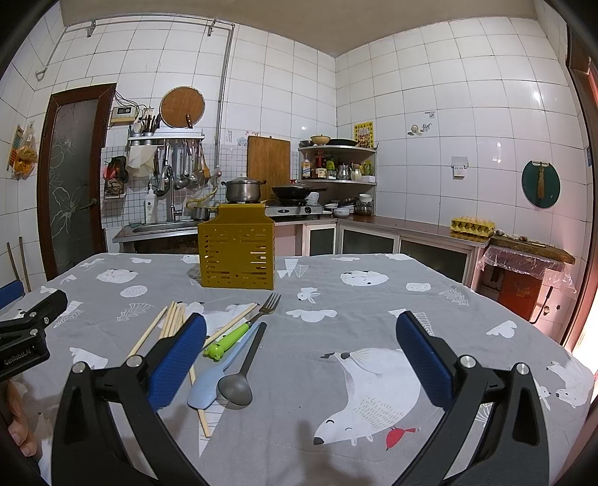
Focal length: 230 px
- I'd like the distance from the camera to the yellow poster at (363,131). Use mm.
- 2090mm.
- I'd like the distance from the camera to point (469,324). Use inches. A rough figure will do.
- 11in.
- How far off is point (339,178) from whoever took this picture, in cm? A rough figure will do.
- 205cm.
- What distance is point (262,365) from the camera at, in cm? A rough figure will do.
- 23cm.
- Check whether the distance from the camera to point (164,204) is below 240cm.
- Yep.
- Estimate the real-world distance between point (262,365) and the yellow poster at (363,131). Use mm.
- 2371mm.
